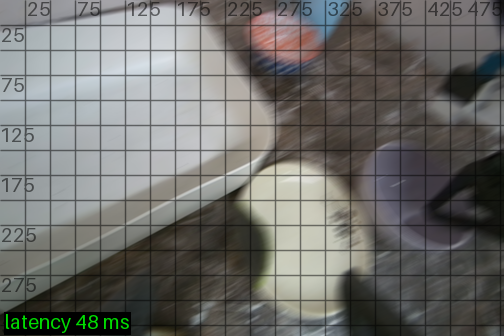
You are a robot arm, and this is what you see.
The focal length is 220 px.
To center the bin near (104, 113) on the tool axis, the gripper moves 188 millimeters left and 2 millimeters up.
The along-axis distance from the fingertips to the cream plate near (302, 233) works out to 129 millimeters.
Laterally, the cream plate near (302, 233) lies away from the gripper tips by 66 millimeters right.
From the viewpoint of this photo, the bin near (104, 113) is 298 millimeters away.
